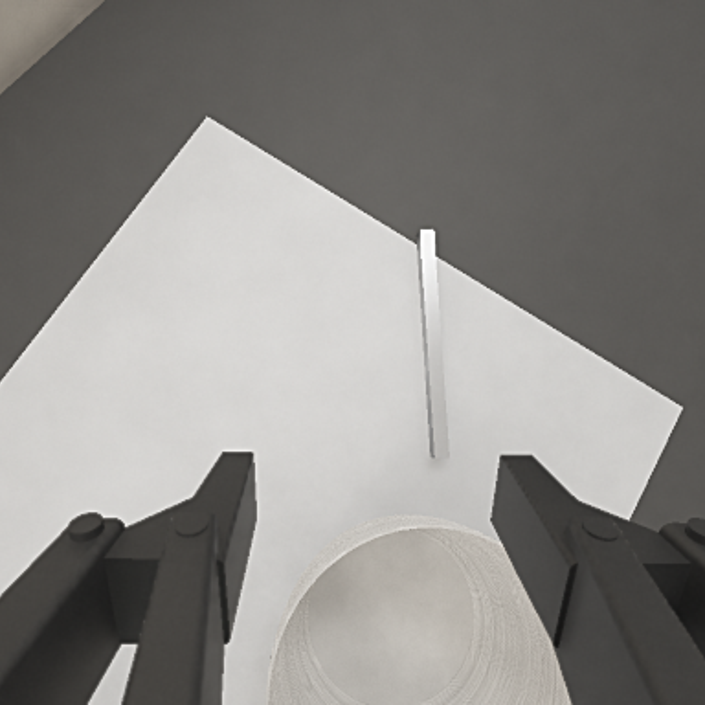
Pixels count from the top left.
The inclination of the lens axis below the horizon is 78°.
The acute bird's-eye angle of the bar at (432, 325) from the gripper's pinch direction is 88°.
